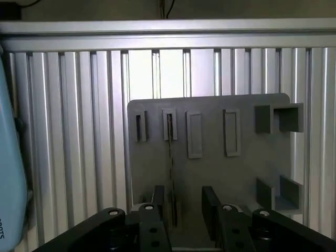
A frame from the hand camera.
Of the fixture at (247, 168) and the spot at pixel (86, 232), the shallower in depth is the spot at pixel (86, 232).
The spot at pixel (160, 129) sits 0.260 m from the camera.
From the viewpoint of this photo, the ram at (171, 157) is 0.262 m away.
The distance from the camera to the spot at pixel (31, 178) comes out to 0.267 m.
Weighing the spot at pixel (117, 215) against the spot at pixel (140, 84) for camera distance, the nearer is the spot at pixel (117, 215).
The z-distance from the camera to the spot at pixel (262, 240) is 0.092 m.
The camera depth at the spot at pixel (34, 137) is 0.266 m.
The Euclidean distance from the fixture at (247, 168) to the ram at (171, 157) measures 0.099 m.
